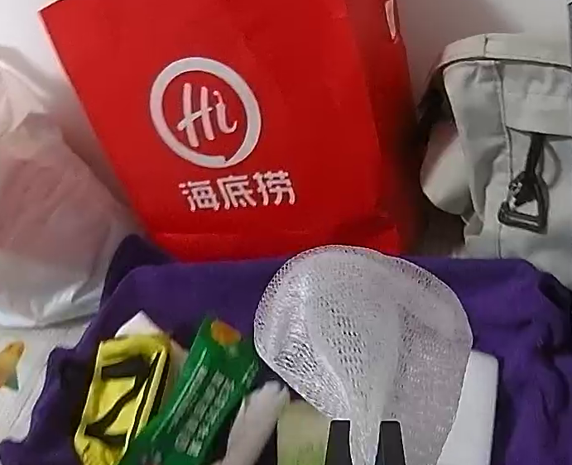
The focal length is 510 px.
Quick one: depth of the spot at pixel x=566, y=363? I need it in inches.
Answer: 9.4 inches.
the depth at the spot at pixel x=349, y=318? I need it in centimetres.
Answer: 14.9 centimetres.
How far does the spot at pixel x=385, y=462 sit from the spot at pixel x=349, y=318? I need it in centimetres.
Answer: 6.0 centimetres.
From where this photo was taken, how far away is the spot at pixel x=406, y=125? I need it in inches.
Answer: 14.5 inches.
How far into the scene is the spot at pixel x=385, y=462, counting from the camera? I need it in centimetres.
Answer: 9.2 centimetres.
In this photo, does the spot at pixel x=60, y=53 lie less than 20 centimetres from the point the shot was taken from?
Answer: Nope.
